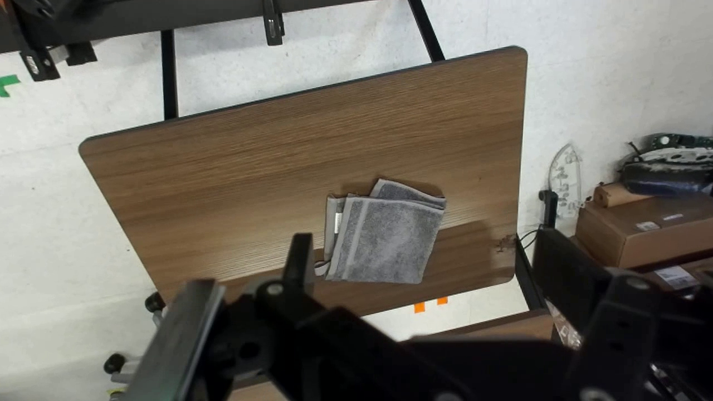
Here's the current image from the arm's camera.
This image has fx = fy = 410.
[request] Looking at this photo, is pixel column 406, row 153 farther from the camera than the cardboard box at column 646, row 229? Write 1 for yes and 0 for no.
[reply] 0
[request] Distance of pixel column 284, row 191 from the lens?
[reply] 632 millimetres.
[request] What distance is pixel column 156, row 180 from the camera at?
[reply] 592 millimetres.
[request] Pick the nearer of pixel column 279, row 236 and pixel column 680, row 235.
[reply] Pixel column 279, row 236.
